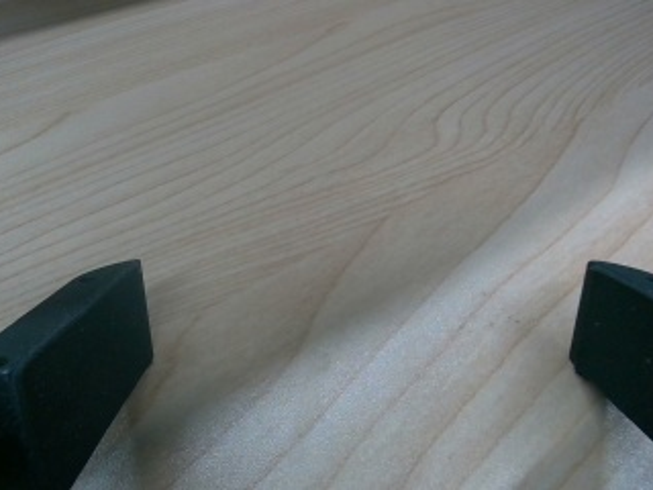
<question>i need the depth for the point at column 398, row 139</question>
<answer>Approximately 16.5 cm</answer>
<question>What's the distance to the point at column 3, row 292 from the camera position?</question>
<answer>Approximately 12.4 cm</answer>
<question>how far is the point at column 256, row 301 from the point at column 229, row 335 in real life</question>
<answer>Approximately 1.2 cm</answer>
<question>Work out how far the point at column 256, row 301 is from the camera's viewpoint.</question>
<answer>Approximately 12.2 cm</answer>
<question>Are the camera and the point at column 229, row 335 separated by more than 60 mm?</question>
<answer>Yes</answer>
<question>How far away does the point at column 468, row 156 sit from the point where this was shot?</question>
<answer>Approximately 16.0 cm</answer>
